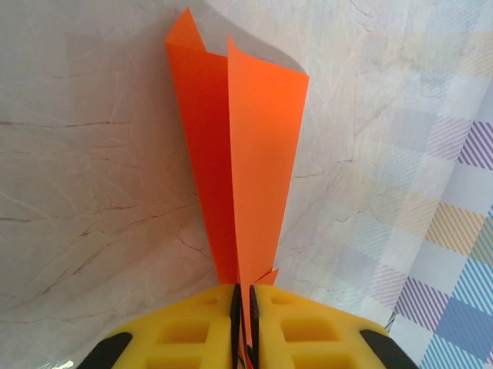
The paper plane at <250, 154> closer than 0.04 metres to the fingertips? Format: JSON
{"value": false}
